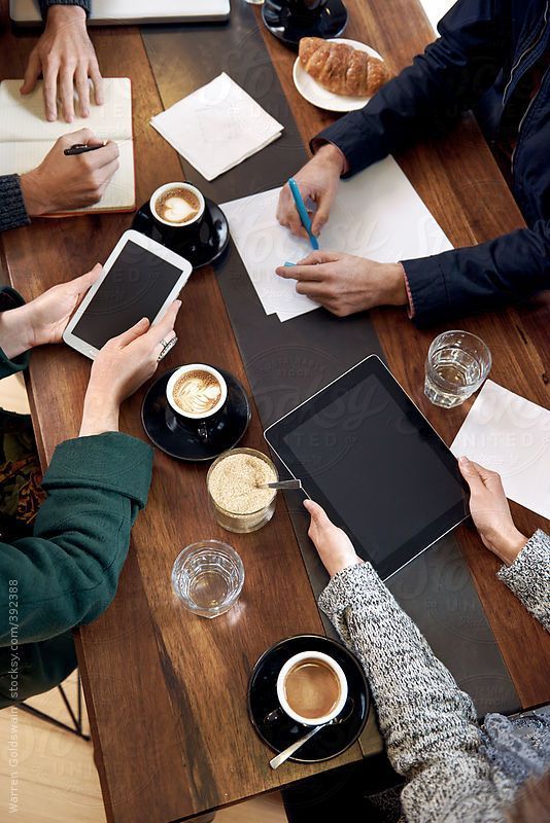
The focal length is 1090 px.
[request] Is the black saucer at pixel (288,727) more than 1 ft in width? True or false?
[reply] false
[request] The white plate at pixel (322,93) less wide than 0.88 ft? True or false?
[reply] true
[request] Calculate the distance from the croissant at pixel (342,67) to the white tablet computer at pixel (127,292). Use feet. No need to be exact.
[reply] 2
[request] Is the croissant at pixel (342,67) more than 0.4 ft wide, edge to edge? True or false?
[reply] false
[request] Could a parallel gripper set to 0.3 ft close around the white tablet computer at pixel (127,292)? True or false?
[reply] false
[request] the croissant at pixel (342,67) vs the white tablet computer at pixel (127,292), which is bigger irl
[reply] white tablet computer
